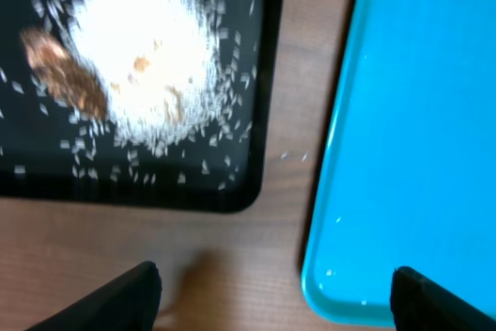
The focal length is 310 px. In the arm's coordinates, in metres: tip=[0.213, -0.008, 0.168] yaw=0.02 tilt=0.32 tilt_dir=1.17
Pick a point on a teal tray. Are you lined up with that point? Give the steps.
Teal tray: pixel (446, 200)
Spot straight below the gripper: (249, 175)
Gap right in the picture: about 0.190 m
Gap up in the picture: about -0.028 m
Picture right, in the arm's axes = (cos(yaw), sin(yaw)) = (cos(0.02), sin(0.02)) = (1.000, 0.020)
Picture up, in the arm's axes = (-sin(yaw), cos(yaw)) = (-0.020, 1.000)
Move = gap right * picture right + gap up * picture up = 0.190 * (1.000, 0.020) + (-0.028) * (-0.020, 1.000) = (0.191, -0.024) m
New position = tip + move = (0.213, -0.008) + (0.191, -0.024) = (0.404, -0.032) m
Length of the move = sqrt(0.191^2 + (-0.024)^2) = 0.193 m
Lined up (within 0.02 m)? 0.193 >= 0.02, so no
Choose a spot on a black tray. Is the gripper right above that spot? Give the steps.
Black tray: pixel (28, 133)
Spot straight below the gripper: (249, 175)
Gap right in the picture: about -0.173 m
Gap up in the picture: about 0.036 m
Picture right, in the arm's axes = (cos(yaw), sin(yaw)) = (cos(0.02), sin(0.02)) = (1.000, 0.020)
Picture up, in the arm's axes = (-sin(yaw), cos(yaw)) = (-0.020, 1.000)
Move = gap right * picture right + gap up * picture up = -0.173 * (1.000, 0.020) + 0.036 * (-0.020, 1.000) = (-0.174, 0.033) m
New position = tip + move = (0.213, -0.008) + (-0.174, 0.033) = (0.039, 0.025) m
Length of the move = sqrt((-0.174)^2 + 0.033^2) = 0.177 m
Lined up (within 0.02 m)? 0.177 >= 0.02, so no
